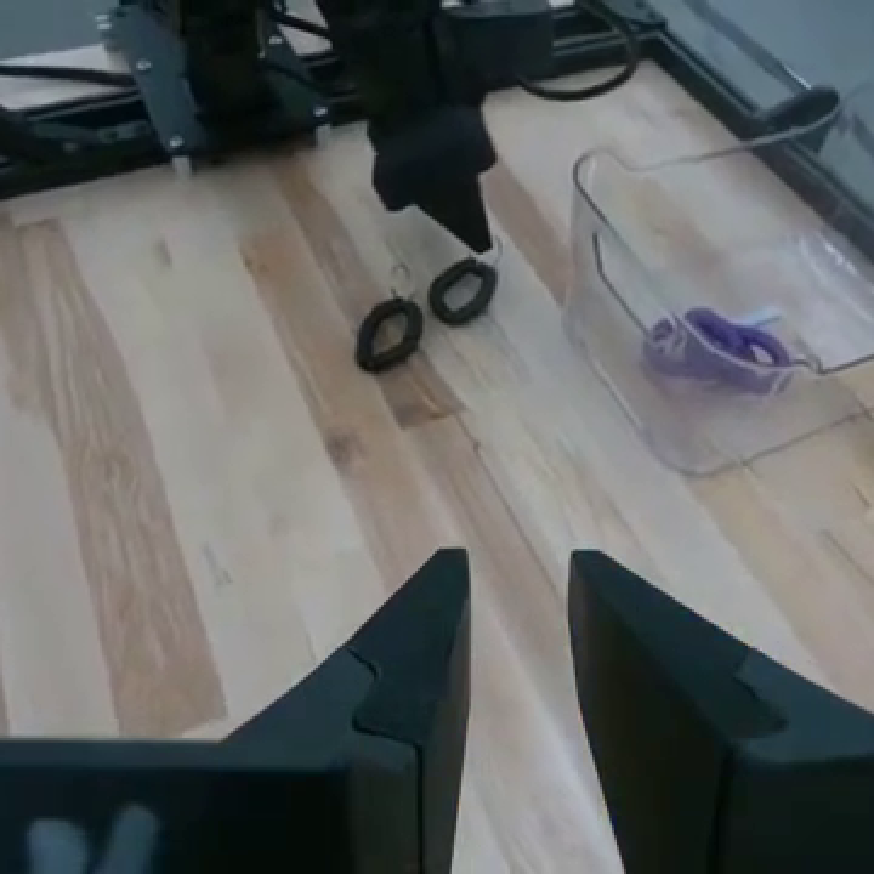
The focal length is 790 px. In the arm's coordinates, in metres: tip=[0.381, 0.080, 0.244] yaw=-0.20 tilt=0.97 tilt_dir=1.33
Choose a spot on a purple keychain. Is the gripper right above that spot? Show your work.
Purple keychain: at (724, 360)
Where the gripper would land: (438, 848)
Offset right in the picture ≈ 0.164 m
Offset up in the picture ≈ 0.254 m
Picture right, in the arm's axes = (cos(yaw), sin(yaw)) = (cos(-0.20), sin(-0.20)) = (0.980, -0.199)
Picture up, in the arm's axes = (-sin(yaw), cos(yaw)) = (0.199, 0.980)
Move = offset right · picture right + offset up · picture up = 0.164 · (0.980, -0.199) + 0.254 · (0.199, 0.980) = (0.211, 0.216) m
New position = tip + move = (0.381, 0.080) + (0.211, 0.216) = (0.592, 0.296) m
Length of the move = √(0.211² + 0.216²) = 0.302 m
Lined up (within 0.02 m)? 0.302 ≥ 0.02, so no
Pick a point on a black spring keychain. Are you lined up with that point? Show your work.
Black spring keychain: at (396, 311)
Where the gripper would land: (438, 848)
Offset right in the picture ≈ -0.028 m
Offset up in the picture ≈ 0.298 m
Picture right, in the arm's axes = (cos(yaw), sin(yaw)) = (cos(-0.20), sin(-0.20)) = (0.980, -0.199)
Picture up, in the arm's axes = (-sin(yaw), cos(yaw)) = (0.199, 0.980)
Move = offset right · picture right + offset up · picture up = -0.028 · (0.980, -0.199) + 0.298 · (0.199, 0.980) = (0.032, 0.298) m
New position = tip + move = (0.381, 0.080) + (0.032, 0.298) = (0.413, 0.378) m
Length of the move = √(0.032² + 0.298²) = 0.300 m
Lined up (within 0.02 m)? 0.300 ≥ 0.02, so no
